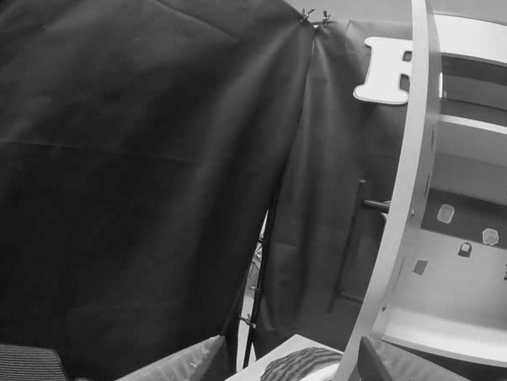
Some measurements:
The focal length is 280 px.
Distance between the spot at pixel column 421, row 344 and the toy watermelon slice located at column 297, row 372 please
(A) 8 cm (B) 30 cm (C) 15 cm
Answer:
B
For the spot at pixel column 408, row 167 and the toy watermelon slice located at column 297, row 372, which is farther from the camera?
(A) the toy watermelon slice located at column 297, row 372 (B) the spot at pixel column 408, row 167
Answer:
A
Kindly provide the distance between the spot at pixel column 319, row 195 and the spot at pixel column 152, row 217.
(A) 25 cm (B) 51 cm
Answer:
B
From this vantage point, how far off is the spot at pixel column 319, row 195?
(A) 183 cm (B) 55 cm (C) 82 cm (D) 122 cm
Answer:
C
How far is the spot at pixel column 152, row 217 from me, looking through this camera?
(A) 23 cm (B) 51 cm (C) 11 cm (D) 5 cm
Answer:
B
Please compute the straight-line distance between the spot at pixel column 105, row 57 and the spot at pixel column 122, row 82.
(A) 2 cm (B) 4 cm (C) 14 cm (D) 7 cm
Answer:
D
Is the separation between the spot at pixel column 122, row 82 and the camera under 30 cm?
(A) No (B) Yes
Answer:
A
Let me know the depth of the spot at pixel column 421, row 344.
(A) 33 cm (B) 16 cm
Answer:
A
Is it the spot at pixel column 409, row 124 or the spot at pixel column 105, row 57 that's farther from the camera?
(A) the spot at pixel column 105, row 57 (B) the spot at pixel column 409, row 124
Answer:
A
